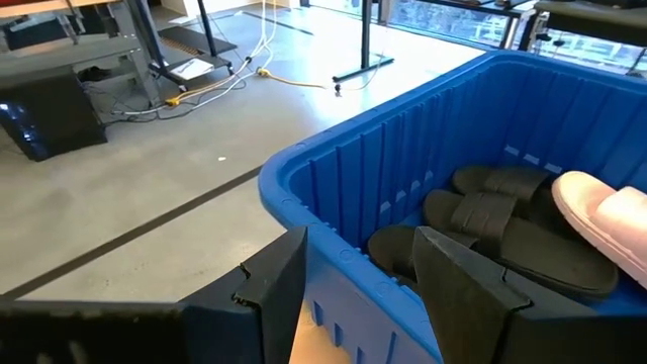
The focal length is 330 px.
Need depth of the point at column 296, row 138 from the camera. Tell me briefly. 226.8 cm, roughly.
The point at column 245, row 276 is how far from the camera? Tell me briefly. Approximately 7.0 cm.
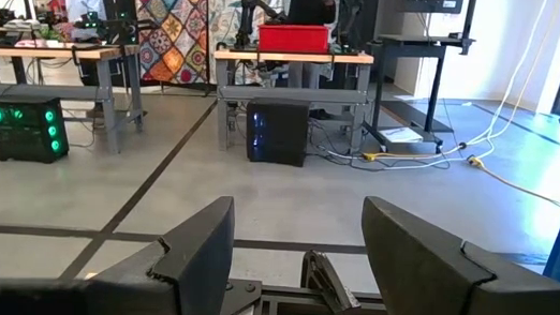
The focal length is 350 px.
Need depth of the point at column 491, row 161 from the camera. Tell me briefly. 309.1 cm, roughly.
The point at column 530, row 99 is how far from the camera? Tell me briefly. Approximately 475.6 cm.
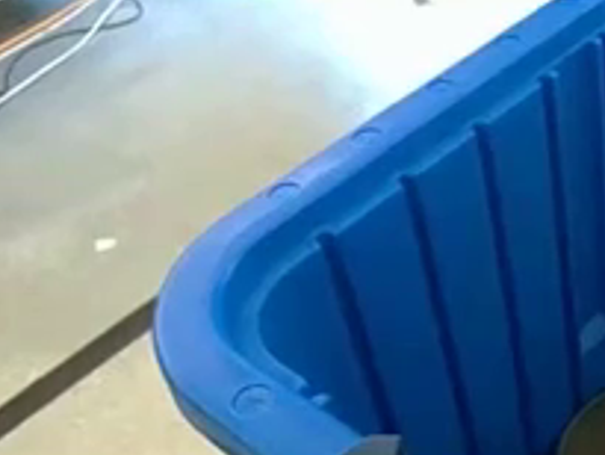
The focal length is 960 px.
Need depth of the point at column 550, row 54 from the camera. Tell me briefly. 31.3 cm, roughly.
The point at column 385, row 1 is how far from the camera? Tell me briefly. Approximately 280.5 cm.
